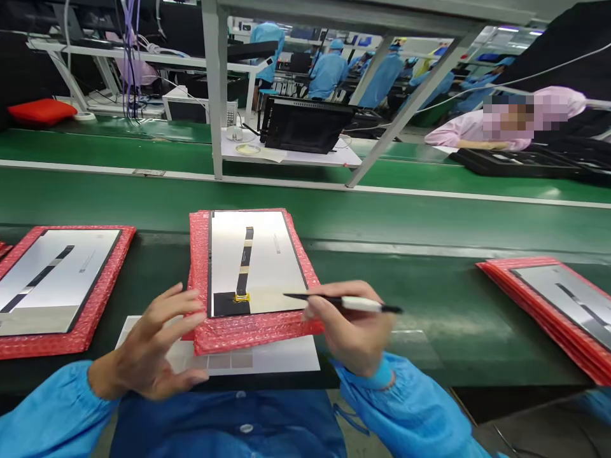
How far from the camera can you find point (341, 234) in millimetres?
596

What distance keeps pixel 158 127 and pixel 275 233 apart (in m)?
1.011

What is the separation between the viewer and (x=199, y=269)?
0.944 ft

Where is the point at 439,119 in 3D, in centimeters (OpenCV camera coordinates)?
(243.8, -275.5, 452.9)

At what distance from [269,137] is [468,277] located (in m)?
0.737

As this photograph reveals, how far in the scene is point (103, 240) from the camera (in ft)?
1.044

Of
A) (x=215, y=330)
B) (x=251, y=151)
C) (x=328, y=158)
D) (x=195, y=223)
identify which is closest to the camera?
(x=215, y=330)

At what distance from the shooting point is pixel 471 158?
124.1 cm

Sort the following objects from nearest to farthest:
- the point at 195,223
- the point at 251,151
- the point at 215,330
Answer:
the point at 215,330, the point at 195,223, the point at 251,151

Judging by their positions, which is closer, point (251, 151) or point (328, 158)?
point (251, 151)

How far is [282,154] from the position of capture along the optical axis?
0.651 metres

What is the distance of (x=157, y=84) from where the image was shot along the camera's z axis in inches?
96.26

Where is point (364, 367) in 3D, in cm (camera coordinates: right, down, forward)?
(5.5, 18.3, 23.1)

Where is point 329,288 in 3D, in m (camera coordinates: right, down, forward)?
(0.024, 0.086, 0.238)

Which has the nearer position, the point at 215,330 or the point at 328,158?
the point at 215,330

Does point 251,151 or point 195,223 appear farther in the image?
point 251,151

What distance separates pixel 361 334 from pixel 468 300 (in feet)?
1.541

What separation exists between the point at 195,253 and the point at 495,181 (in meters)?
1.647

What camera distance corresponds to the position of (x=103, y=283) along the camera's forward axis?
271mm

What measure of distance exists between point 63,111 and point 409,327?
5.036 ft

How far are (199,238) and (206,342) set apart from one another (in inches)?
7.64

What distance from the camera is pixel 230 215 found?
37.4 centimetres

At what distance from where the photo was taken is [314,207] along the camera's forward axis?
774 millimetres
